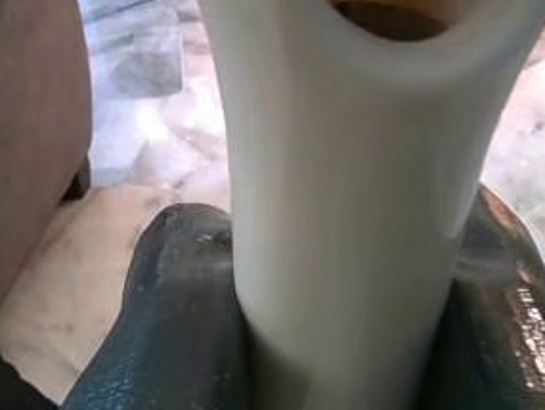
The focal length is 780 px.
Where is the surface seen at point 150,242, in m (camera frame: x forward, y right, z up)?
(0.088, -0.014, -0.004)

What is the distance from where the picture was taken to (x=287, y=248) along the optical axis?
0.066 meters

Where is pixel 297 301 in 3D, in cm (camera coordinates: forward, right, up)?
(6.8, 0.2, -0.8)

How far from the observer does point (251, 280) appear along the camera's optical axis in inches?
2.78

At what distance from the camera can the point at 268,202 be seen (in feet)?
0.210

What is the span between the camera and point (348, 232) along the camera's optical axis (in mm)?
63

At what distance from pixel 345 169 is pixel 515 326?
0.022m

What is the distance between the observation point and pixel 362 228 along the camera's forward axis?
0.063 metres

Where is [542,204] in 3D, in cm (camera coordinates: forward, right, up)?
(132.7, 45.6, 0.2)

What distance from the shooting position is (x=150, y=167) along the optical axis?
1573 mm

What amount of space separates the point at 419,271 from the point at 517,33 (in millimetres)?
21

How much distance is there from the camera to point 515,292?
7.3 cm

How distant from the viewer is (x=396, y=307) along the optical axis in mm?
69

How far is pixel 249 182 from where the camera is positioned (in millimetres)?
65
